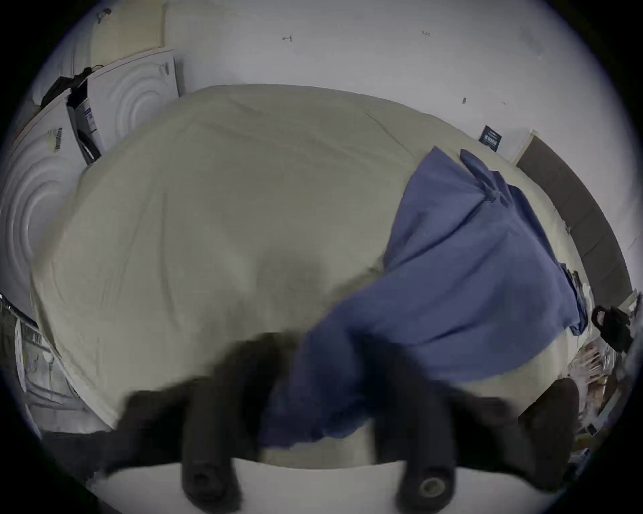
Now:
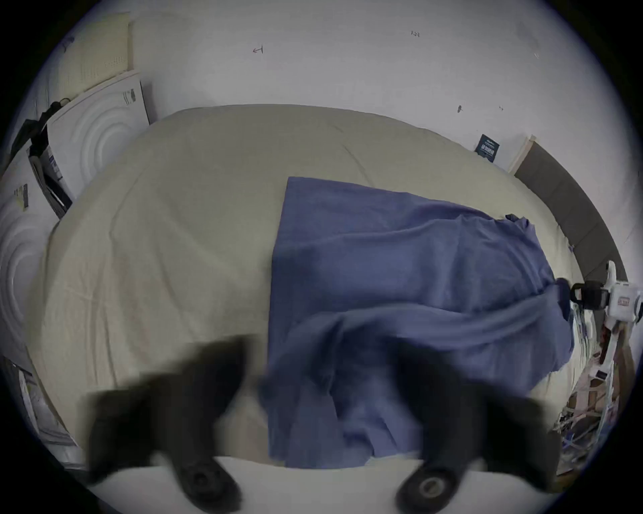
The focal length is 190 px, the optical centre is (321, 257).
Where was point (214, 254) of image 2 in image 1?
[282, 147]
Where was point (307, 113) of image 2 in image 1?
[329, 93]
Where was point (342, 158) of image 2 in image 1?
[363, 119]
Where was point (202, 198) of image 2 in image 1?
[262, 126]
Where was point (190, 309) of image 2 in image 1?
[264, 170]
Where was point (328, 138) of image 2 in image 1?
[351, 108]
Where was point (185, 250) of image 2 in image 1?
[256, 146]
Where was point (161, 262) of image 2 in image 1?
[234, 152]
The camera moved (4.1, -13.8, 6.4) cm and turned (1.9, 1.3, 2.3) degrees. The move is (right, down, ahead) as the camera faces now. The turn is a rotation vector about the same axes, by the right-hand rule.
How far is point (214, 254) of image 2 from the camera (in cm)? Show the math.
Match in image 1: (282, 147)
Lens distortion: too large to triangulate
Depth ≈ 17.0 cm
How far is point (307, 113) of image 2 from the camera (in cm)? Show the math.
Match in image 1: (329, 93)
Lens distortion: too large to triangulate
Depth ≈ 50.9 cm
